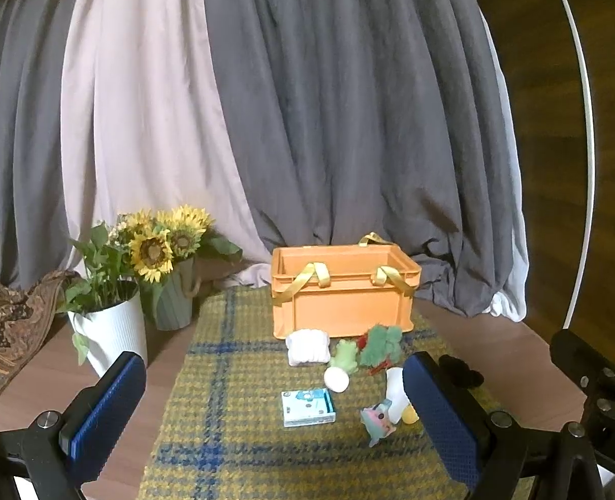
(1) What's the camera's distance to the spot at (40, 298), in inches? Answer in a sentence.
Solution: The spot at (40, 298) is at a depth of 23.2 in.
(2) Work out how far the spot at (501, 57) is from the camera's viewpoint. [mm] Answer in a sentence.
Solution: Along the camera's viewing axis, the spot at (501, 57) is 564 mm out.
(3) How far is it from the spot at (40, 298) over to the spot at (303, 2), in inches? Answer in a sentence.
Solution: The estimated distance from the spot at (303, 2) to the spot at (40, 298) is 39.6 in.
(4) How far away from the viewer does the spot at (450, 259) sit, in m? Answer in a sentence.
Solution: The camera is separated from the spot at (450, 259) by 0.766 m.
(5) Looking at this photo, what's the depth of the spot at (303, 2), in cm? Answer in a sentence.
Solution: In camera coordinates, the spot at (303, 2) has a depth of 58.8 cm.
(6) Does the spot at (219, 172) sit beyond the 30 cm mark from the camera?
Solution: yep
